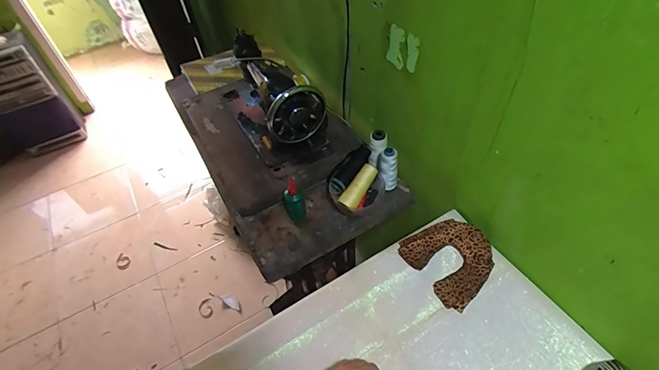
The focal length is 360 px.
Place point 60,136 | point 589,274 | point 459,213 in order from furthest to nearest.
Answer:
point 60,136, point 459,213, point 589,274

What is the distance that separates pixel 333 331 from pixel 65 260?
1500 mm

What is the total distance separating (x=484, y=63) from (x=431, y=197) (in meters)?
0.40

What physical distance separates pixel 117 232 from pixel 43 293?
35.3cm

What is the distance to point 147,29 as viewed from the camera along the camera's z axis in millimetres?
2464

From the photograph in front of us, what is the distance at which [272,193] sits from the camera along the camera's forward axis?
0.85 meters

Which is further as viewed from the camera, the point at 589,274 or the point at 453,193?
the point at 453,193

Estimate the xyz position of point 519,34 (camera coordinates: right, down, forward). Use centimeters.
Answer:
(25.5, -20.2, 48.3)

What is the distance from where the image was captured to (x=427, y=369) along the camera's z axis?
0.60 metres

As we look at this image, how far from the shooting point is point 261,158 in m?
0.93

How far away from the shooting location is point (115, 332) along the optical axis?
1.40 m

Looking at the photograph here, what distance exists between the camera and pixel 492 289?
675mm

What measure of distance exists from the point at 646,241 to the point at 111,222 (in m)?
1.92

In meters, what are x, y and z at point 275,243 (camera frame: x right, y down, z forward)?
(-0.116, 0.125, 0.782)

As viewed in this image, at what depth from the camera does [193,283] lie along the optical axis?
1529 mm

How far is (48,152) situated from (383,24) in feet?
6.91

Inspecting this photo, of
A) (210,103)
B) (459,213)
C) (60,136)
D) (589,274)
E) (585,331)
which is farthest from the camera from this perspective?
(60,136)

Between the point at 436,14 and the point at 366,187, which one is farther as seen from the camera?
the point at 366,187

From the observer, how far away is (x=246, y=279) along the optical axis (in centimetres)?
151.8

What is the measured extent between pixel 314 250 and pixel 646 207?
0.54 m

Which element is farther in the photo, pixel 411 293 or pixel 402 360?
pixel 411 293

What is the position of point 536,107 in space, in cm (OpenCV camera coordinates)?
(29.6, -11.1, 51.8)

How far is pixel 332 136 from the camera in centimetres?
97.2
